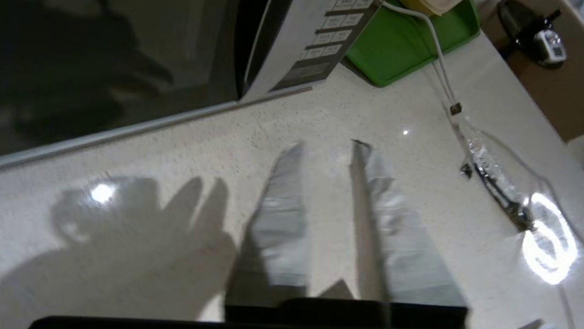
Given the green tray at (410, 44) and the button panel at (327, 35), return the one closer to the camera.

The button panel.

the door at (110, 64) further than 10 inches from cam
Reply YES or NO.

NO.

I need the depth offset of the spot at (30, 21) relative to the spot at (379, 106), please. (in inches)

-11.1 inches.

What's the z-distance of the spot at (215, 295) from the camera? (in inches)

10.4 inches.

